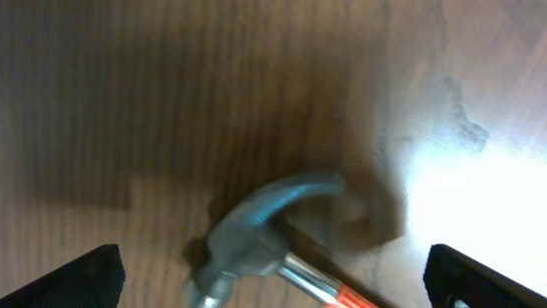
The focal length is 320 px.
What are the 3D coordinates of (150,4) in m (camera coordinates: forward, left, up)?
(0.095, 0.037, 0.045)

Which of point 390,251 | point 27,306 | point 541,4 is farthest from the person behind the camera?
point 390,251

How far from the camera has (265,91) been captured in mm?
99

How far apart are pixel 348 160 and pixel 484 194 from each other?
4.4cm

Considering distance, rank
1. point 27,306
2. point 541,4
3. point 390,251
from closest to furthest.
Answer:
point 27,306 → point 541,4 → point 390,251

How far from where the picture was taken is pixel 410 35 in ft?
0.30

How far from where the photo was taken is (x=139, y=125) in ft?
0.35

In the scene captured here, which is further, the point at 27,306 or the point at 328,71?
the point at 328,71

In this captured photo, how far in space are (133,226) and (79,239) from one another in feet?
0.08

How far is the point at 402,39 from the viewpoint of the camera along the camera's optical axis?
9.2cm

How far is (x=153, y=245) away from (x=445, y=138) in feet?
0.35

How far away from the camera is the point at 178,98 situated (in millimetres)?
103

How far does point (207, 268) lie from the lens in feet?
0.35

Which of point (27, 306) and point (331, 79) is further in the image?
point (331, 79)

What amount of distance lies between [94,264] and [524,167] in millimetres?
126

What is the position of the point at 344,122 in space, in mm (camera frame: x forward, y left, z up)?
(100, -22, 10)

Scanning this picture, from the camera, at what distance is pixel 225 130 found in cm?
10.4

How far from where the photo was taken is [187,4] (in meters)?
0.09

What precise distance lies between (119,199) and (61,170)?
0.076ft

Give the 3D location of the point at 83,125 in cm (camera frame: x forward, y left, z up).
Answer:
(10.8, 6.4, 1.0)

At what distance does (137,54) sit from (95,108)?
24 mm

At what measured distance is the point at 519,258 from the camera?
0.11 m

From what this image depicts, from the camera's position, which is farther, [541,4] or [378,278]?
[378,278]
